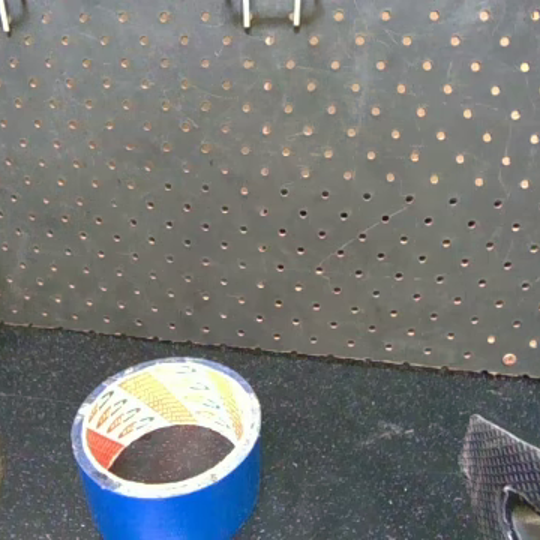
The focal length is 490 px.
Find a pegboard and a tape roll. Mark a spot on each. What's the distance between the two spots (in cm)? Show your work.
Pegboard: at (396, 185), depth ≈ 29.6 cm
Tape roll: at (167, 450), depth ≈ 28.4 cm
Difference across the image ≈ 20.7 cm
Depth difference = 29.6 − 28.4 = 1.2 cm
Straight-line distance = √(difference across the image² + depth difference²) = √(20.7² + 1.2²) = 20.7 cm
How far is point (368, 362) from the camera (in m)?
0.343
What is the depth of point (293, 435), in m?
0.290
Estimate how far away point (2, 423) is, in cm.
30.3
